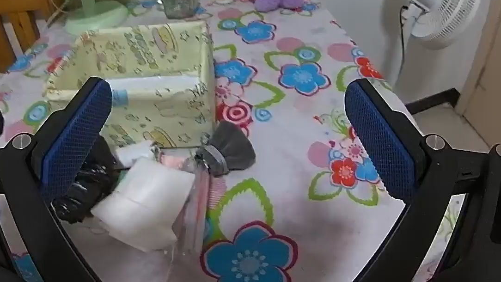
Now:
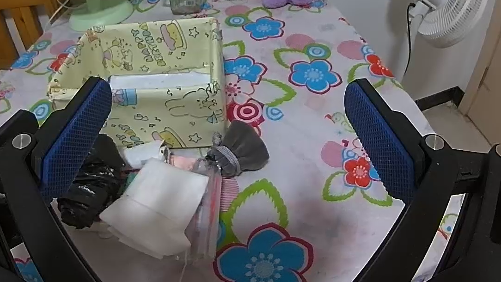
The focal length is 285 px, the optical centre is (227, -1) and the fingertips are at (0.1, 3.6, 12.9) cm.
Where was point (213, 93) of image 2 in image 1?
[200, 94]
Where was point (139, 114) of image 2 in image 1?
[131, 114]
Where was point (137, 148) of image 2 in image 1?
[128, 147]
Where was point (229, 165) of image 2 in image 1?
[217, 164]
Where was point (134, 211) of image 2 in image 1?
[124, 207]
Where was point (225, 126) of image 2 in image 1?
[213, 127]
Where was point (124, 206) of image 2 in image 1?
[114, 202]
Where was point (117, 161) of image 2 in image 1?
[109, 159]
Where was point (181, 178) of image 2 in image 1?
[170, 176]
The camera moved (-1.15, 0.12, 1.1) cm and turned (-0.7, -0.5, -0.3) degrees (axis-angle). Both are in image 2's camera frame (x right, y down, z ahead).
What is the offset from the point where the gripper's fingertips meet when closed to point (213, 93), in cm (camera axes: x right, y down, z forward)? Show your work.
Match in image 1: (200, 94)
Lens distortion: small
Corrected for the turn = (200, 94) rotated by (0.7, 0.5, 0.3) degrees = (202, 90)
Disparity in x = 202 - 213 = -11 px
Pixels from centre = 202 - 227 = -25 px
Depth = (focal length * move right - pixels from centre * move ahead) / disparity = (285 * (-1.15) - (-25) * 1.1) / (-11) = (-327.75 - (-27.5)) / (-11) = -300.25 / (-11) = 27.3 cm
Right of the camera: about -1.4 cm
Down from the camera: about 9.3 cm
Offset = (right, down, depth) - fingertips = (-1.4, 9.3, 27.3) - (0.1, 3.6, 12.9) = (-1.5, 5.7, 14.4) cm
Between the fingers? no
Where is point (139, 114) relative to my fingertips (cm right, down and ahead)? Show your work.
Match in image 1: (131, 114)
Lens distortion: too large to triangulate
Estimated depth: about 27.3 cm
Right of the camera: about -9.2 cm
Down from the camera: about 12.1 cm
Offset = (right, down, depth) - fingertips = (-9.2, 12.1, 27.3) - (0.1, 3.6, 12.9) = (-9.3, 8.5, 14.4) cm
Between the fingers? no
